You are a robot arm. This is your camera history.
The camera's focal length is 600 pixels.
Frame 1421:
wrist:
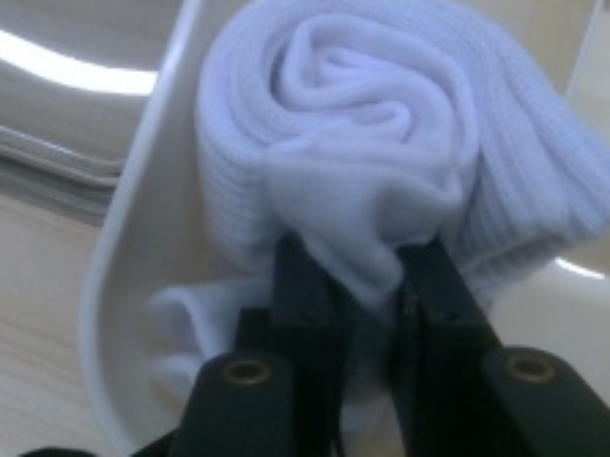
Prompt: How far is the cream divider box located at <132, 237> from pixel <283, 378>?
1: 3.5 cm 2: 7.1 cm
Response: 1

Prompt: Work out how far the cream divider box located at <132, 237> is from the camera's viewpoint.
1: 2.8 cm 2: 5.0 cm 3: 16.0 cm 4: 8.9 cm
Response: 4

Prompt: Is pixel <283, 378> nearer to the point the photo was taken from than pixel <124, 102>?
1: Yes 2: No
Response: 1

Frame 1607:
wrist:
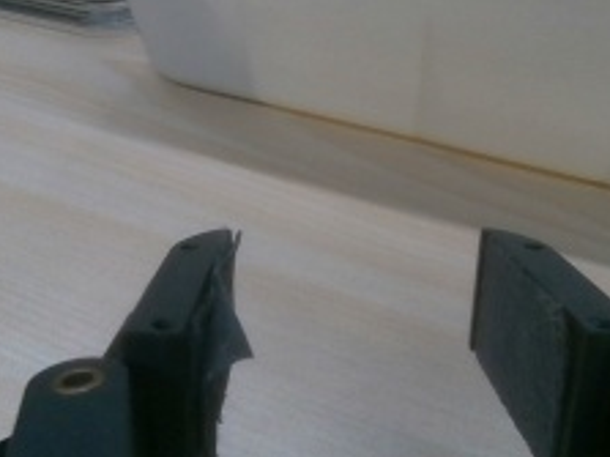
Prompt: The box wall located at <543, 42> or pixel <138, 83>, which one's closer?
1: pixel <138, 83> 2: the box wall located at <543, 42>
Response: 2

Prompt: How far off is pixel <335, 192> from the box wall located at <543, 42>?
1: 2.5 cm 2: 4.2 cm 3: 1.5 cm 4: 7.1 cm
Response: 4

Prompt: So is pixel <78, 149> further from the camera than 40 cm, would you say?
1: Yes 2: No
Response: 2

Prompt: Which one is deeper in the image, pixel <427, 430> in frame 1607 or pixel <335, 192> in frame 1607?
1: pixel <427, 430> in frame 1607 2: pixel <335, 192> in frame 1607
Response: 2

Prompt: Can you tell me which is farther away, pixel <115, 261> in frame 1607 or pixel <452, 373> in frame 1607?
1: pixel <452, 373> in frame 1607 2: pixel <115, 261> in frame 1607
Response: 2

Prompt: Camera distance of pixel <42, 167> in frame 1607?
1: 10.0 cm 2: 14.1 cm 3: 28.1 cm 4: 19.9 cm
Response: 4

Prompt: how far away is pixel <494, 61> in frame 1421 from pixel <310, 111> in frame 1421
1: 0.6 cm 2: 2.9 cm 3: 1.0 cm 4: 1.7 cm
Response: 2

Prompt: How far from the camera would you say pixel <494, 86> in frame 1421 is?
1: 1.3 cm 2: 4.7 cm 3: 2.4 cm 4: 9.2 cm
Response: 4

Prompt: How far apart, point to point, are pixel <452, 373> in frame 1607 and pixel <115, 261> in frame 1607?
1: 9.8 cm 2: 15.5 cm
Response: 1

